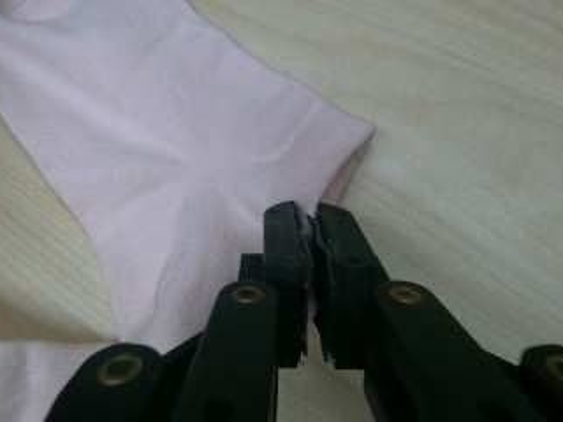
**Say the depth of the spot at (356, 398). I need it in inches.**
4.2 in.

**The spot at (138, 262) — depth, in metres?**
0.100 m.

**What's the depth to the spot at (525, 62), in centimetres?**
12.2 cm.

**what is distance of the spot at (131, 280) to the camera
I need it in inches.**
4.3 in.

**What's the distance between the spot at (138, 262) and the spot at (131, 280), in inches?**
0.5 in.

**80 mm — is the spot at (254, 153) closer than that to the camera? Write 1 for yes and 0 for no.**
0

